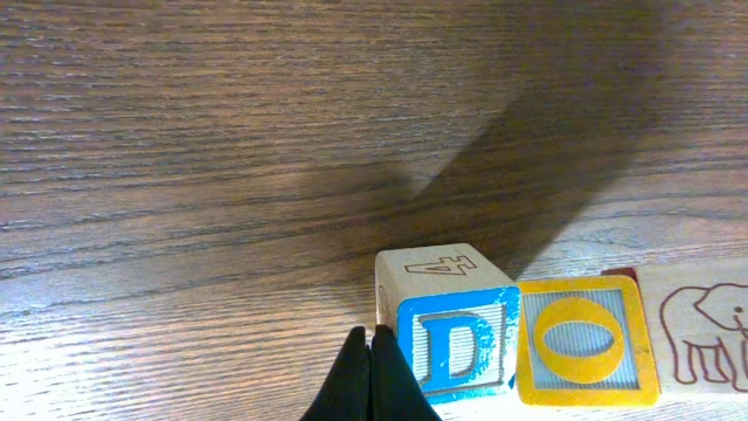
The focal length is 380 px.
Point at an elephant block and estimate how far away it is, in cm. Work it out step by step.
Location: (694, 291)
Endpoints: (691, 262), (691, 392)
Apparent size = 392 - 262 = 130 px
True size: about 3.4 cm
Depth = focal length * true size / apparent size = 380 * 3.4 / 130 = 9.9 cm
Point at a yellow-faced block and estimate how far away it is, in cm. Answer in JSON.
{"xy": [586, 363], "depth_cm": 9.6}
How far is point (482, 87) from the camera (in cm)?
11.0
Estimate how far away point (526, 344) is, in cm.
10.0
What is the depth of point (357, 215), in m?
0.109
